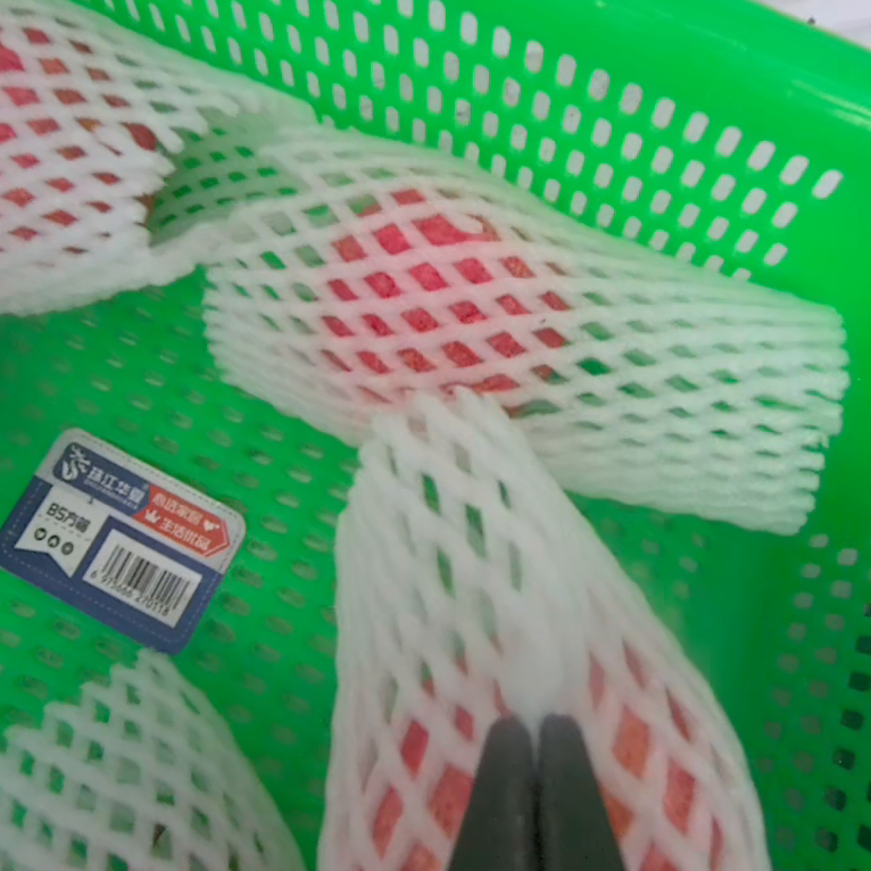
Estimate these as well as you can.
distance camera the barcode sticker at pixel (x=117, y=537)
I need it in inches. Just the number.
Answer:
7.5
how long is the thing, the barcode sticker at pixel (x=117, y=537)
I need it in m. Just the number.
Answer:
0.054
